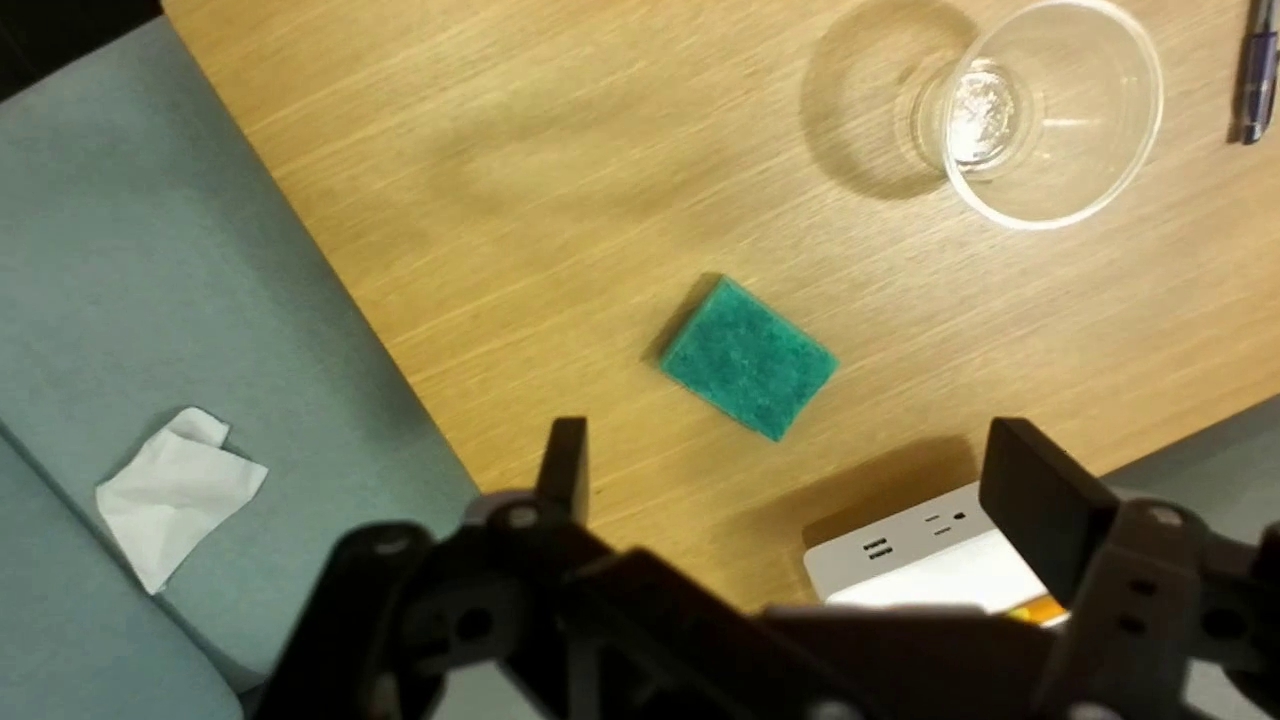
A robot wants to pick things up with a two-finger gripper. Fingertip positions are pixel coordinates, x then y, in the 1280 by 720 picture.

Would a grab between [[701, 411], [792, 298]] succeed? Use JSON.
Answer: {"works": true}

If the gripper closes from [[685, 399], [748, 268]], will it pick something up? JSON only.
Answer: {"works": true}

